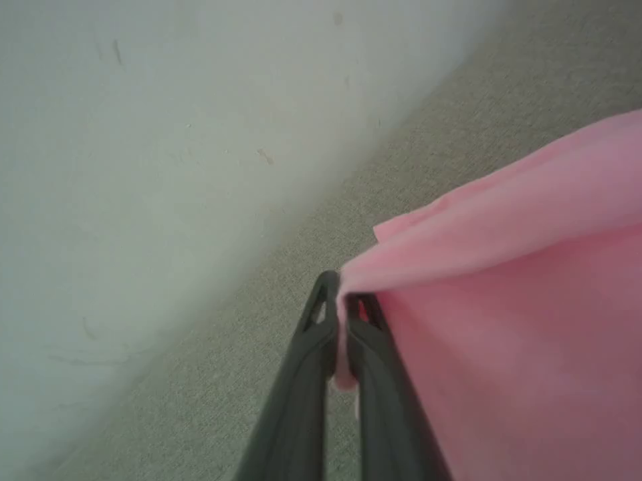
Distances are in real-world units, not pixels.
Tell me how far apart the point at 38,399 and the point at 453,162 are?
35.3 centimetres

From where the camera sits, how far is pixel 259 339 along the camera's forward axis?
21.0 centimetres

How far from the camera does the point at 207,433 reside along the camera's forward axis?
193 mm

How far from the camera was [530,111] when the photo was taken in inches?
7.43

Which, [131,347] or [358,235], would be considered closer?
[358,235]

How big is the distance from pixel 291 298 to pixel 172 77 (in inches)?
5.91

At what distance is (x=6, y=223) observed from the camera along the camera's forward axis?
0.193m

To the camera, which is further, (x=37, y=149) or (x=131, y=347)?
(x=131, y=347)

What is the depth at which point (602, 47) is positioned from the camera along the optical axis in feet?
0.599

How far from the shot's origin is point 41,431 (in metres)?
0.281

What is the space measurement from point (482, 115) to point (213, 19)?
0.177 meters

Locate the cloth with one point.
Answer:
(564, 267)

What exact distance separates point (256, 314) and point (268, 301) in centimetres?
1.1

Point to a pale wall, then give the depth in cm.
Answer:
(94, 166), 20.0 cm

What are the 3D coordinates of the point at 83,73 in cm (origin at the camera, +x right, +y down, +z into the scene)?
(-12.2, -8.6, 17.3)

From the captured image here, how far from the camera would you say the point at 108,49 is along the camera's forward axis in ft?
0.565

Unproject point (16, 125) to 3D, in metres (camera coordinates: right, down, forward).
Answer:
(-0.153, -0.058, 0.171)

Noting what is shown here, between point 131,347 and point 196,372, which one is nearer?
point 196,372

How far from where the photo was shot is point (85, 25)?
16.2cm
